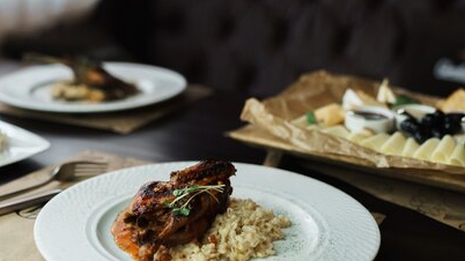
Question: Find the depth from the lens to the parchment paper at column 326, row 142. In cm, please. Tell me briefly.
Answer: Roughly 108cm from the viewpoint.

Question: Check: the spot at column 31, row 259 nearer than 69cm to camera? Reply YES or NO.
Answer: NO

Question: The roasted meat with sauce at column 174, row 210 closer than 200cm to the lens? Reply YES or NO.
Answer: YES

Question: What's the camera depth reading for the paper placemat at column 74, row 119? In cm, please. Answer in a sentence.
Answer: I'd estimate 130cm.

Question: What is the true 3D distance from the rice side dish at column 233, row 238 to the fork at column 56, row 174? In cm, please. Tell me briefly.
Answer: About 25cm apart.

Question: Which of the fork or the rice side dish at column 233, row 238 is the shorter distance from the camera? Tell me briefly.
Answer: The rice side dish, by the look of it.

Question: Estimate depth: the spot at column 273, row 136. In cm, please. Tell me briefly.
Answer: Close to 112cm.

